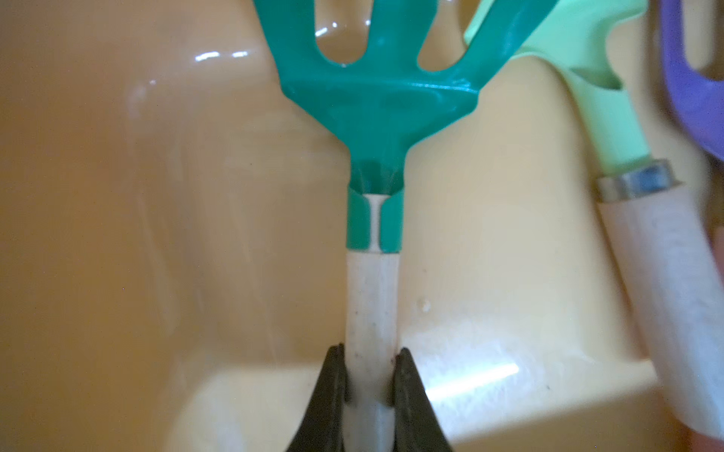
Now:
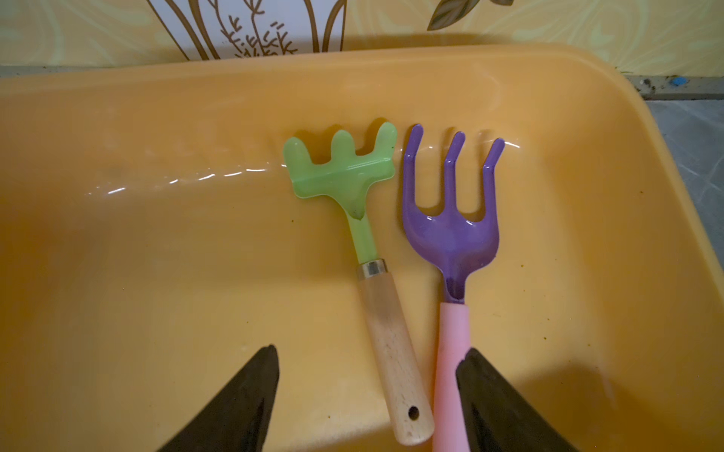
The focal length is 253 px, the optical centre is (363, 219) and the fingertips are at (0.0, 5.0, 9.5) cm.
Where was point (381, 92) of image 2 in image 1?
out of view
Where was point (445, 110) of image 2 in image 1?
out of view
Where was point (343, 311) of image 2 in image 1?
[569, 245]
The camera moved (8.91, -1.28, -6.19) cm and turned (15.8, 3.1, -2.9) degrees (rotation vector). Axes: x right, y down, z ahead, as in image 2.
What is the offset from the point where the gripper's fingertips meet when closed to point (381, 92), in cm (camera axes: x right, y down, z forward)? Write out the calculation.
Same point in image 1: out of view, so can't triangulate
Depth by eye ≈ 14.5 cm
Right of the camera ≈ 1.0 cm
Down from the camera ≈ -6.8 cm
From the fingertips = (right, down, depth) - fingertips = (1.0, -6.8, 14.5) - (0.0, 5.0, 9.5) = (1.0, -11.8, 5.0) cm
Between the fingers? no
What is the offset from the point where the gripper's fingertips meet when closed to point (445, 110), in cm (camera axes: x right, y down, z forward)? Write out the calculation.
Same point in image 1: out of view, so can't triangulate
Depth by eye ≈ 16.7 cm
Right of the camera ≈ 5.4 cm
Down from the camera ≈ -6.7 cm
From the fingertips = (right, down, depth) - fingertips = (5.4, -6.7, 16.7) - (0.0, 5.0, 9.5) = (5.4, -11.7, 7.2) cm
Between the fingers? no
